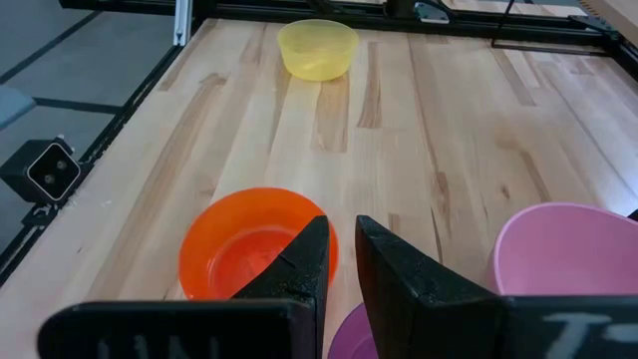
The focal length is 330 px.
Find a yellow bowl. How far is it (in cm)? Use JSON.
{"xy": [317, 41], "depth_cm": 51.0}
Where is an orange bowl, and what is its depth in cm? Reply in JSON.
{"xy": [246, 227], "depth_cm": 29.6}
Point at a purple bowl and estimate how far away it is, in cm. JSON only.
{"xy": [353, 342], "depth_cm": 23.2}
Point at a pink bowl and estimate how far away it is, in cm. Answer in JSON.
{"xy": [565, 248], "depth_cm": 25.7}
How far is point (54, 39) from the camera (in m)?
2.15
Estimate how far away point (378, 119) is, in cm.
42.1
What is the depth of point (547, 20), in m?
0.60
